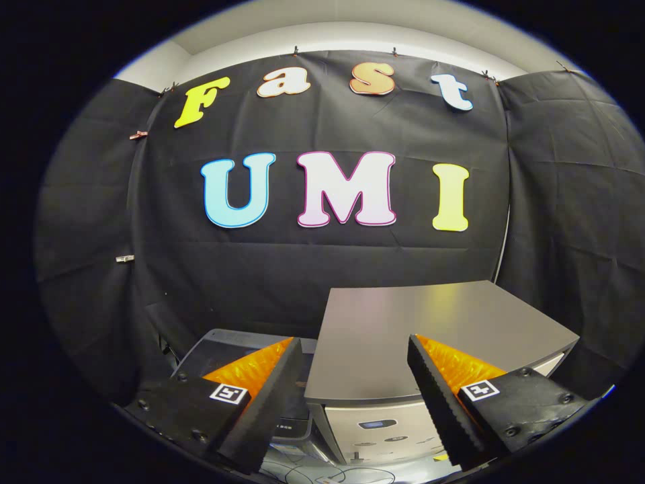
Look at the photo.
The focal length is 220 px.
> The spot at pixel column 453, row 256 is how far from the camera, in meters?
0.774 m, roughly.
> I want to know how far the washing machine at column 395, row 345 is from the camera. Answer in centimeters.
It's 23.6 cm away.
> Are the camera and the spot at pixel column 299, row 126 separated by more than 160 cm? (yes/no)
No
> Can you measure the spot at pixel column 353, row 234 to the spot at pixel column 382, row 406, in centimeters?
Around 67.8 cm, point to point.
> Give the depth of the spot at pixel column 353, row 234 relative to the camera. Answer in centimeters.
Its depth is about 79.1 cm.
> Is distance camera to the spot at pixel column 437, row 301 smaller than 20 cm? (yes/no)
No
